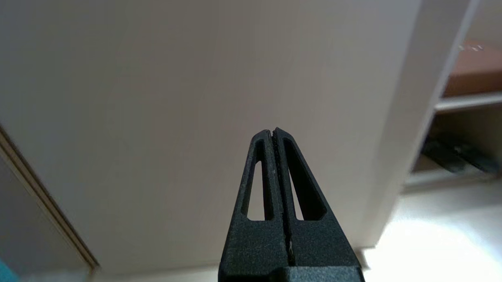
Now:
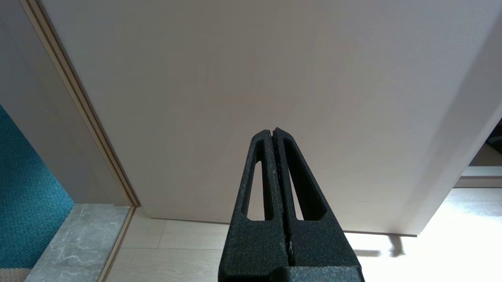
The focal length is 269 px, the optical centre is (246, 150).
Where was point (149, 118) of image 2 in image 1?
[100, 177]
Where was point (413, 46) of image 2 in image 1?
[344, 88]
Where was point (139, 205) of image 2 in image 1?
[96, 264]
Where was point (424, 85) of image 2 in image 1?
[359, 119]
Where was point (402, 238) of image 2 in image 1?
[364, 252]
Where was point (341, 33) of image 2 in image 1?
[280, 82]
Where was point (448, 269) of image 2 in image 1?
[407, 275]
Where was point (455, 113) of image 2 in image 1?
[388, 139]
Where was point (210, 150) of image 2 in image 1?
[168, 200]
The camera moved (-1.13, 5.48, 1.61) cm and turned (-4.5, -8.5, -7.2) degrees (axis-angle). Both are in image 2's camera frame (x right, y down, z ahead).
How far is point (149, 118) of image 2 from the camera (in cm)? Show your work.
In image 1: (100, 177)
Lens distortion: small
Without the rotation = (100, 177) rotated by (4.5, 8.5, 7.2) degrees = (148, 140)
Shift in y = 140 - 118 = 22 px
Pixels from centre = 140 - 150 = -10 px
Depth = (focal length * move down - pixels from centre * move ahead) / shift = (269 * 5.48 - (-10) * 1.61) / 22 = (1474.12 - (-16.1)) / 22 = 1490.22 / 22 = 67.7 cm
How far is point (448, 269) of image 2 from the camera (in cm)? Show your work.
In image 1: (407, 275)
Lens distortion: small
Without the rotation = (407, 275) rotated by (4.5, 8.5, 7.2) degrees = (442, 284)
Shift in y = 284 - 269 = 15 px
Pixels from centre = 284 - 150 = 134 px
Depth = (focal length * move down - pixels from centre * move ahead) / shift = (269 * 5.48 - 134 * 1.61) / 15 = (1474.12 - 215.74) / 15 = 1258.38 / 15 = 83.9 cm
